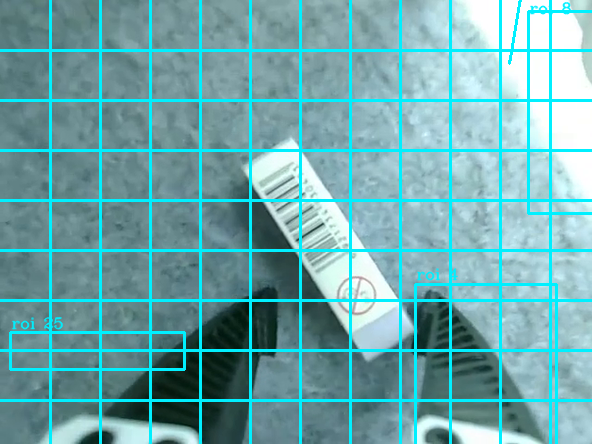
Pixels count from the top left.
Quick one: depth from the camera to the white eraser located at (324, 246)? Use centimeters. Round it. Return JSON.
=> {"estimate_cm": 11}
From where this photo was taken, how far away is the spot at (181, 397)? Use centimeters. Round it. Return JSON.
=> {"estimate_cm": 8}
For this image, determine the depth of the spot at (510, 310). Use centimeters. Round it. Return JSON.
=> {"estimate_cm": 13}
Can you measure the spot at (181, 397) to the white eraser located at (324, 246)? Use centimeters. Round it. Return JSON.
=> {"estimate_cm": 5}
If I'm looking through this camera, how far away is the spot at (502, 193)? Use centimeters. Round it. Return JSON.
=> {"estimate_cm": 13}
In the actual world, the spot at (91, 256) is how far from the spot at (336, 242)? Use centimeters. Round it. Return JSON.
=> {"estimate_cm": 7}
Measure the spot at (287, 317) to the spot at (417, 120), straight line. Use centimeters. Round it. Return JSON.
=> {"estimate_cm": 7}
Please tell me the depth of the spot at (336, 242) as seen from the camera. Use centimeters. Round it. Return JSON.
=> {"estimate_cm": 11}
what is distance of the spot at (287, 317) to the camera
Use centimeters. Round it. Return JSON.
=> {"estimate_cm": 12}
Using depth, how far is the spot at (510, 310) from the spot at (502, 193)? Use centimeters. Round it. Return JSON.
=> {"estimate_cm": 4}
